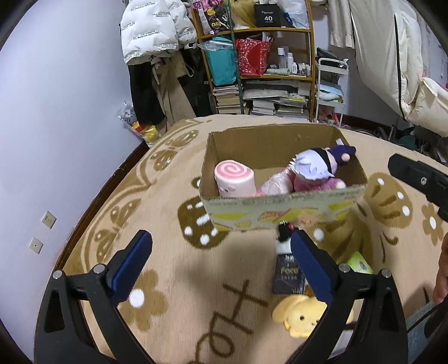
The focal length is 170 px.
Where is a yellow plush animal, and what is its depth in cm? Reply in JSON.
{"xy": [301, 312], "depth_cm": 15.8}
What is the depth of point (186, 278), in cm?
24.8
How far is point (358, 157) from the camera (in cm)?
34.6
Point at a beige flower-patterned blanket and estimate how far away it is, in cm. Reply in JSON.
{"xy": [201, 302], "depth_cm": 21.8}
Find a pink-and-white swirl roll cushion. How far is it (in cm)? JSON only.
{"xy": [235, 180], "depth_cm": 27.6}
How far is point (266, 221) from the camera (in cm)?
25.6
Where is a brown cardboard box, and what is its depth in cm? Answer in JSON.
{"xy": [266, 148], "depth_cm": 32.1}
